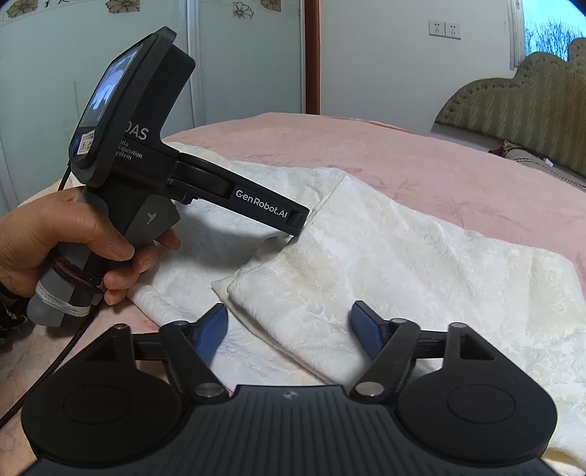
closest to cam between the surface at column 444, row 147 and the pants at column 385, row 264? the pants at column 385, row 264
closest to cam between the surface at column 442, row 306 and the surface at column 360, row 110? the surface at column 442, row 306
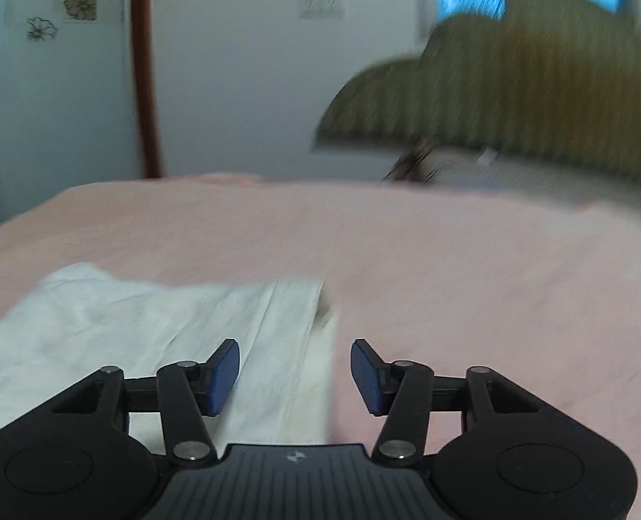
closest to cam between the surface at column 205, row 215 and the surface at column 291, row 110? the surface at column 205, row 215
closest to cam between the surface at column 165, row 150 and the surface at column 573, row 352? the surface at column 573, row 352
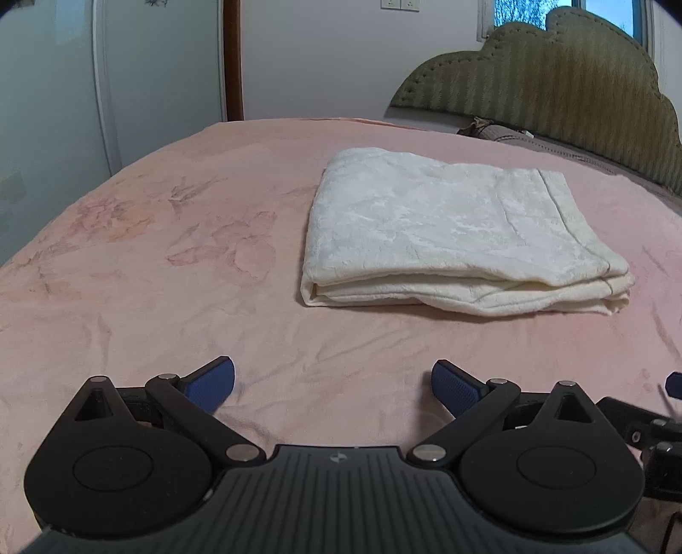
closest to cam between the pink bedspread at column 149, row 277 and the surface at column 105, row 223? the pink bedspread at column 149, row 277
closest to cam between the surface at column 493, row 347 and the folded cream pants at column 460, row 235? the surface at column 493, row 347
